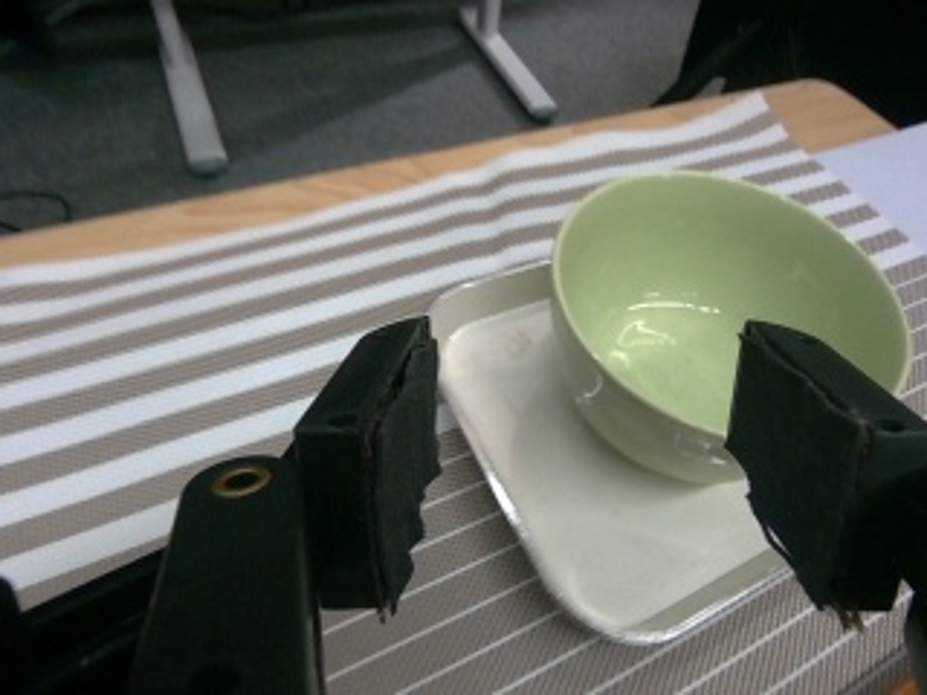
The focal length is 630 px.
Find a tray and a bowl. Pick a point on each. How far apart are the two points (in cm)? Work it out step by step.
Tray: at (647, 551), depth ≈ 21.8 cm
Bowl: at (690, 253), depth ≈ 25.7 cm
Gap in the image plane ≈ 11.2 cm
Depth gap = 25.7 - 21.8 = 3.9 cm
Straight-line distance = √(gap in the image plane² + depth gap²) = √(11.2² + 3.9²) = 11.9 cm
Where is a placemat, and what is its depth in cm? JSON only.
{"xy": [131, 369], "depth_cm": 23.6}
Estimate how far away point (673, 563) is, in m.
0.217
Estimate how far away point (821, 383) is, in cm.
8.3
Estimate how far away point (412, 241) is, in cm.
29.9
